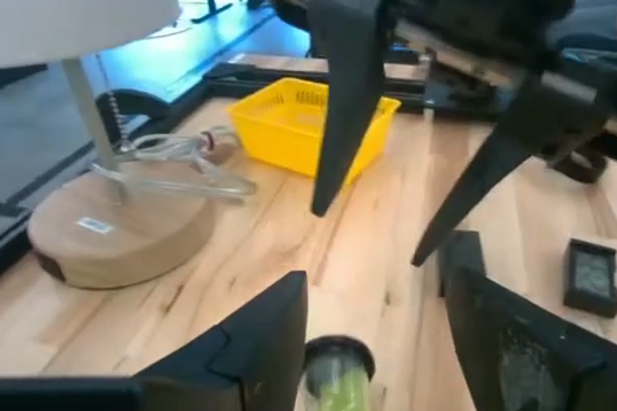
[request] Up or down, and how much, to bring the fingers in line with the lamp shade in the wrist camera picture in inches? Use a full sentence.
[reply] The vertical component of the lamp shade's offset from the gripper axis, in the wrist image, is 3.0 inches up.
[request] What's the along-axis gap between the gripper tips and the lamp shade in inches? Use a full sentence.
[reply] Ignoring sideways offset, the lamp shade is ahead of the fingertips along the approach axis by 5.7 inches.
[request] sideways offset the lamp shade vs gripper
(in inches) Use a full sentence.
[reply] The horizontal offset in the image from the tool tip to the lamp shade is 6.3 inches left.
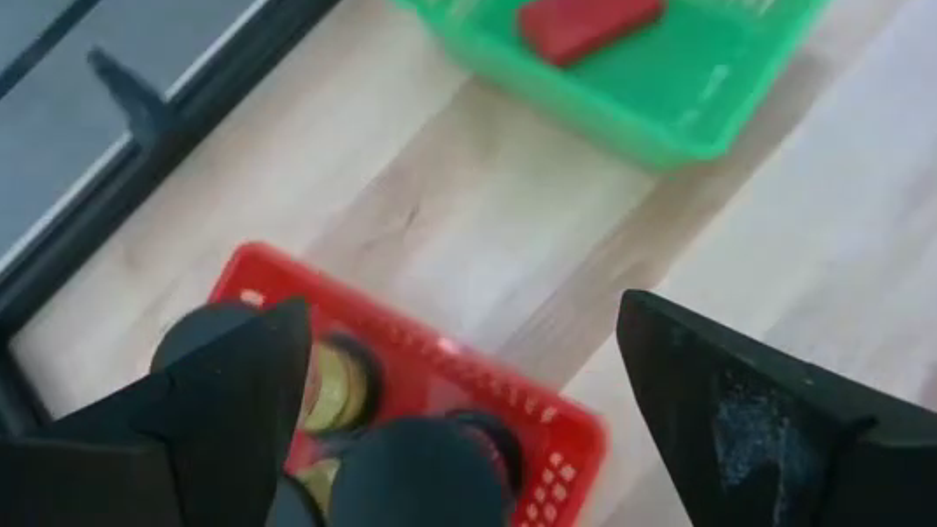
[request] Up or down, and how much, to bring the fingers in line with the red block in the wrist camera picture in inches? Use a full sentence.
[reply] The vertical component of the red block's offset from the gripper axis, in the wrist image, is 2.3 inches up.
[request] What's the along-axis gap between the gripper tips and the red block in inches? Use a full sentence.
[reply] Ignoring sideways offset, the red block is ahead of the fingertips along the approach axis by 7.4 inches.
[request] sideways offset the red block vs gripper
(in inches) Use a full sentence.
[reply] The horizontal offset in the image from the tool tip to the red block is 3.1 inches right.
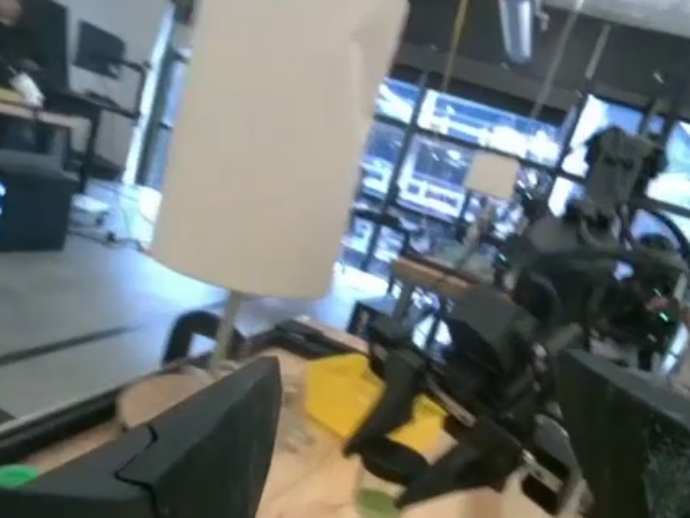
[request] Up or down, and how much, to bring the fingers in line with the lamp shade at x=294, y=51 in the wrist camera picture in inches? Use a full sentence.
[reply] The vertical component of the lamp shade at x=294, y=51's offset from the gripper axis, in the wrist image, is 3.2 inches up.
[request] What's the along-axis gap between the gripper tips and the lamp shade at x=294, y=51 in inches? Use a full sentence.
[reply] Ignoring sideways offset, the lamp shade at x=294, y=51 is ahead of the fingertips along the approach axis by 11.6 inches.
[request] sideways offset the lamp shade at x=294, y=51 vs gripper
(in inches) Use a full sentence.
[reply] The horizontal offset in the image from the tool tip to the lamp shade at x=294, y=51 is 2.7 inches left.
